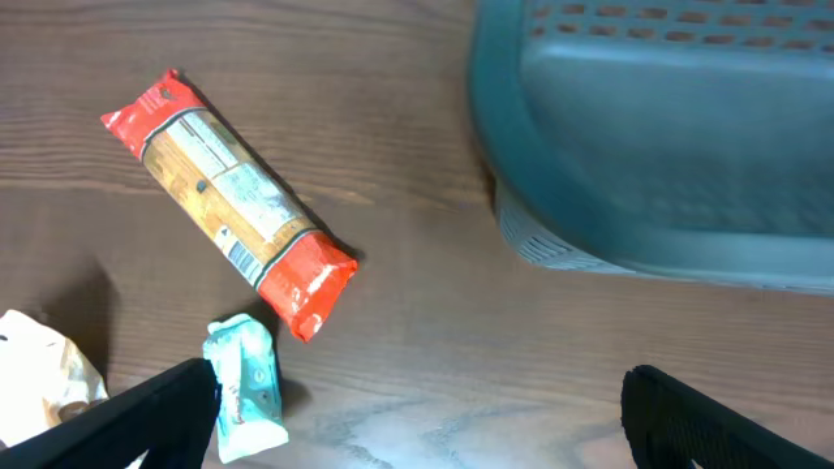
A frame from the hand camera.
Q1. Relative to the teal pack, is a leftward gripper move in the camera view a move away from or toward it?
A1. toward

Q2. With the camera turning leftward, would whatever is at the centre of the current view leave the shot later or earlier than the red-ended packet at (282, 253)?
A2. earlier

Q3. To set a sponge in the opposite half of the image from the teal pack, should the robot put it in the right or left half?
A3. right

